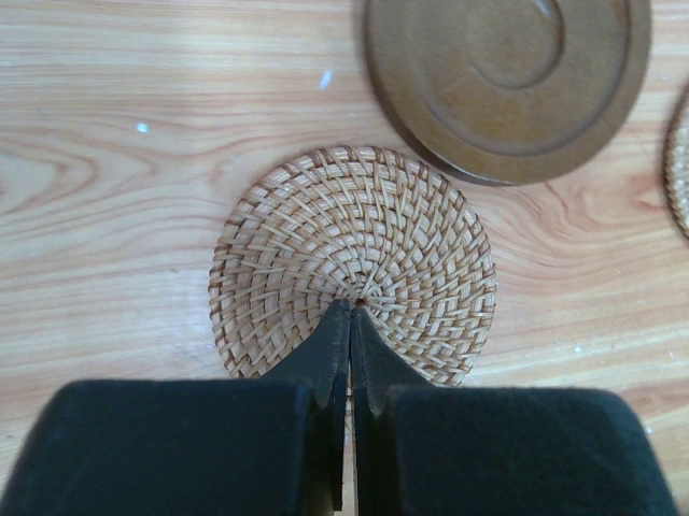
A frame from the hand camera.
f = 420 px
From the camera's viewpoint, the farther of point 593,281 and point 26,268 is point 593,281.
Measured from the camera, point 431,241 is 6.0in away.
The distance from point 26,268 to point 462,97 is 6.3in.
